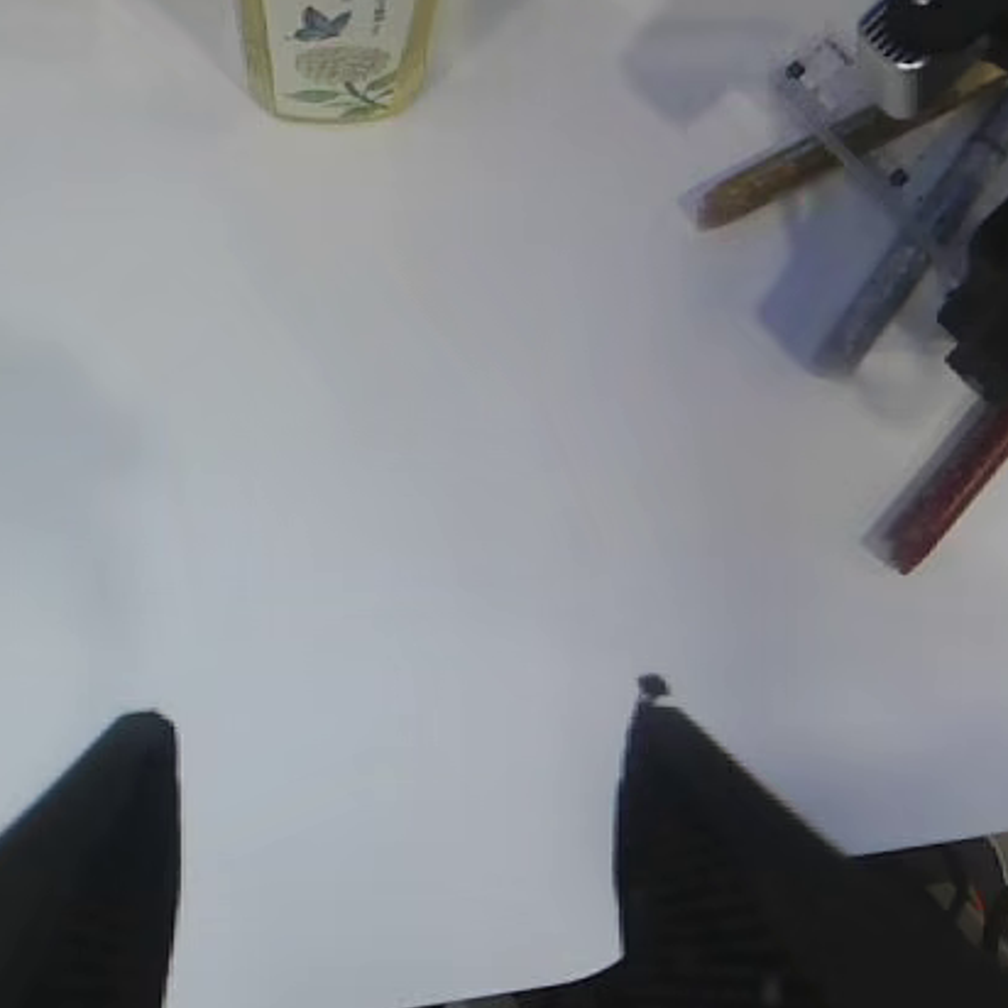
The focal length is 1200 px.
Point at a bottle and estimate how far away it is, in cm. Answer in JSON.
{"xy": [338, 6], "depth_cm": 32.7}
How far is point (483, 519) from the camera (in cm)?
40.1
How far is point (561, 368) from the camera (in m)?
0.408
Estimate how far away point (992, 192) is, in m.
0.422
